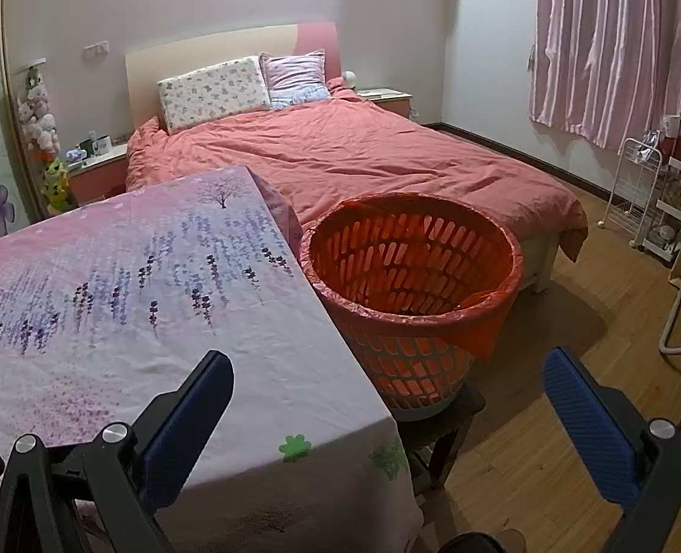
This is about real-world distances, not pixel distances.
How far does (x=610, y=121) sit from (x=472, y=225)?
81.99 inches

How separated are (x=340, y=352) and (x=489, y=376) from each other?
3.139ft

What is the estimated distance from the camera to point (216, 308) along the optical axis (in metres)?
0.368

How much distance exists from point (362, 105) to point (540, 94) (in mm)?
1326

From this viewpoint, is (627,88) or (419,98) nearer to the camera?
(627,88)

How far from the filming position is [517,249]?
0.431 m

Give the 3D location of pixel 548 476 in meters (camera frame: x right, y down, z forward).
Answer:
(0.540, 0.563, 0.805)

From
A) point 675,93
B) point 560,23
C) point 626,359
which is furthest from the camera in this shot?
point 560,23

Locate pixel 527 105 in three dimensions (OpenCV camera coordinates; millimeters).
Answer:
(1395, -1299, 2391)

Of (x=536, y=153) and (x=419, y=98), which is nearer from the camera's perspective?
(x=536, y=153)

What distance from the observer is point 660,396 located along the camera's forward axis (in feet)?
2.927

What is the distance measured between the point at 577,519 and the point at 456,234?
836 mm

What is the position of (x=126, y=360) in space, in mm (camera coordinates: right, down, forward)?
(-205, 82, 311)

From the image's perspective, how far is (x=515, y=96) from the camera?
2.450 metres

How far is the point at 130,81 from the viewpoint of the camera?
73.42 inches

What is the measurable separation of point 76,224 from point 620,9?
8.969ft

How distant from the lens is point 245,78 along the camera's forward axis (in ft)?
6.839

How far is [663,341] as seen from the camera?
104.4 cm

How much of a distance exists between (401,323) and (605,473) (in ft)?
0.952

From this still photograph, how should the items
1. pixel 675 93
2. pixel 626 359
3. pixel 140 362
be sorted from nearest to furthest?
pixel 140 362
pixel 626 359
pixel 675 93

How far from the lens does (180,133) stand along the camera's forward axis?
1.888m

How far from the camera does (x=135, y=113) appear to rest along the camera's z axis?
1973mm
